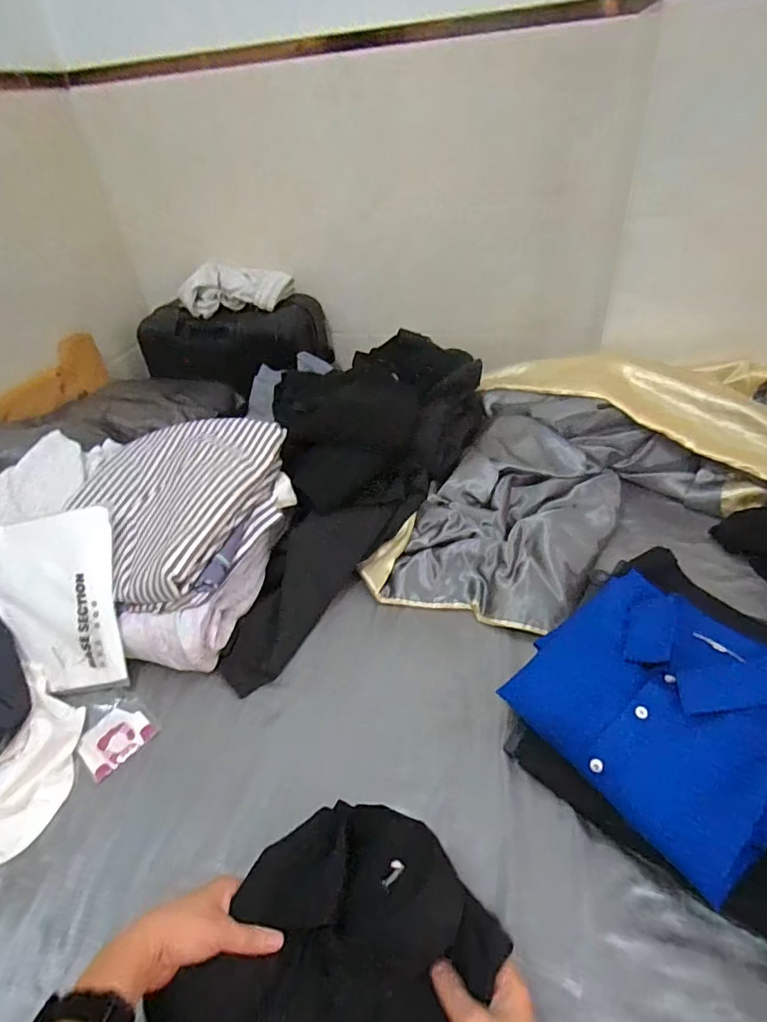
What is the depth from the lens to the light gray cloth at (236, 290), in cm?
127.8
